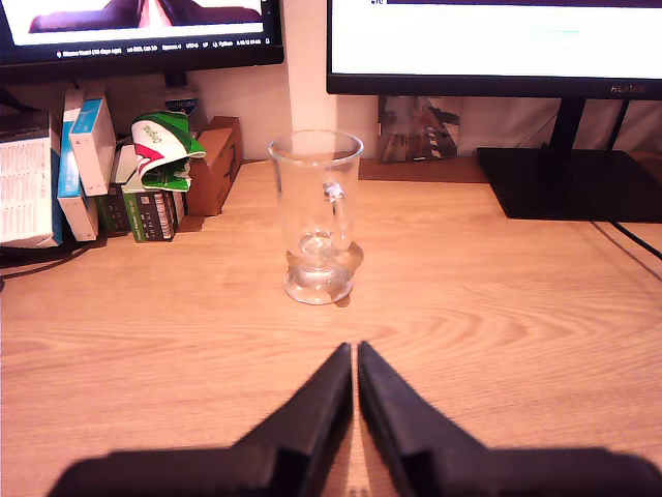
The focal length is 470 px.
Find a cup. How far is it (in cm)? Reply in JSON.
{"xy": [311, 230], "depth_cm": 30.9}
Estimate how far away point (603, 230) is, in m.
0.446
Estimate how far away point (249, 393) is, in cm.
27.5
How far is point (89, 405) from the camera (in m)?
0.267
